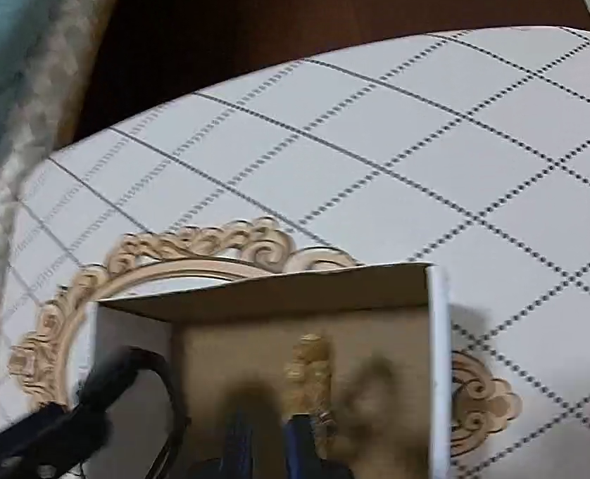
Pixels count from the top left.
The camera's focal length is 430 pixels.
Query: The surface at (555,280) — depth, in centimeters? Digits only.
Result: 20.2
Query: Which is the more distant of the surface at (215,290) and the surface at (343,84)?
Result: surface at (343,84)
Query: Depth estimate for the surface at (379,373), please. Report lengths in centimeters. Digits only.
Result: 21.8
Query: Could you estimate how far the surface at (51,457) is from the camera, in centimeters? Digits only.
Result: 12.0
Query: I'm wondering how far the surface at (555,280) is from the surface at (215,290). Report lengths in centimeters. Digits only.
Result: 17.7
